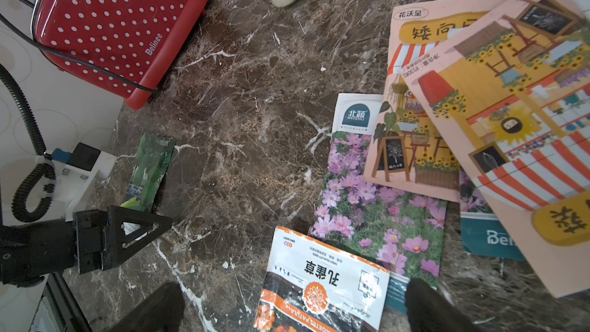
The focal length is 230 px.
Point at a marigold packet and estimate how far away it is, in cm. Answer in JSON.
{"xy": [320, 307], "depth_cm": 20.3}
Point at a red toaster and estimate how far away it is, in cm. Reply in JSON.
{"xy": [119, 7], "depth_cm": 38.4}
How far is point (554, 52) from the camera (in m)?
0.156
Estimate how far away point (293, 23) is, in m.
0.327
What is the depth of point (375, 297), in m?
0.184
